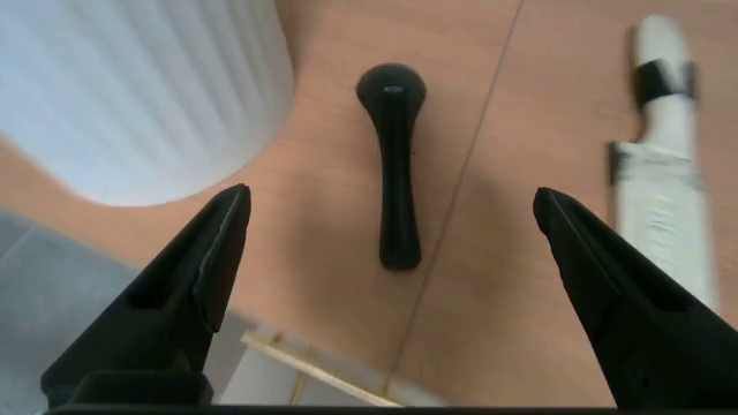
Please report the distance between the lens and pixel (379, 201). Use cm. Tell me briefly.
22.2 cm, roughly.

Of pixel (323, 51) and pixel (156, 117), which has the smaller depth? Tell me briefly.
Closer: pixel (156, 117)

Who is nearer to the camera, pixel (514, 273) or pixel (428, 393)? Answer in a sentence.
The nearer one is pixel (428, 393).

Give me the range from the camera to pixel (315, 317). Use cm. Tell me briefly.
19.0 cm, roughly.

